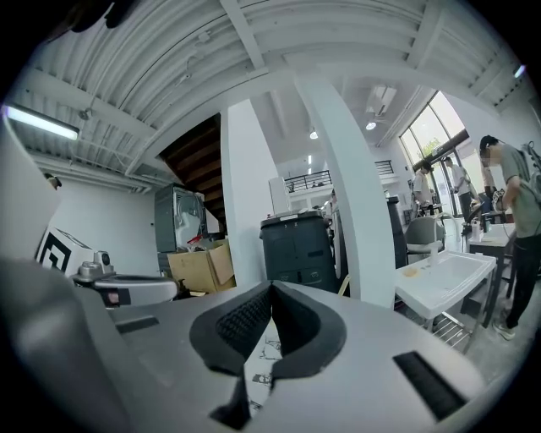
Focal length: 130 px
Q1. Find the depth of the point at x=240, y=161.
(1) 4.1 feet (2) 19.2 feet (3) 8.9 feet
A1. 1

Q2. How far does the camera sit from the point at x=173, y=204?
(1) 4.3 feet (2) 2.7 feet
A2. 1

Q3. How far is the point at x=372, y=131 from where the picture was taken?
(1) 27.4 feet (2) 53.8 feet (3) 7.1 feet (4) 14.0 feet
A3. 4

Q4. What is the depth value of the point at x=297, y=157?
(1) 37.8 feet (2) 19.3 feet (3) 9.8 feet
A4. 2

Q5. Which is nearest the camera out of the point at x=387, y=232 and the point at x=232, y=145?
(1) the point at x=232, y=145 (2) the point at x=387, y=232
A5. 2

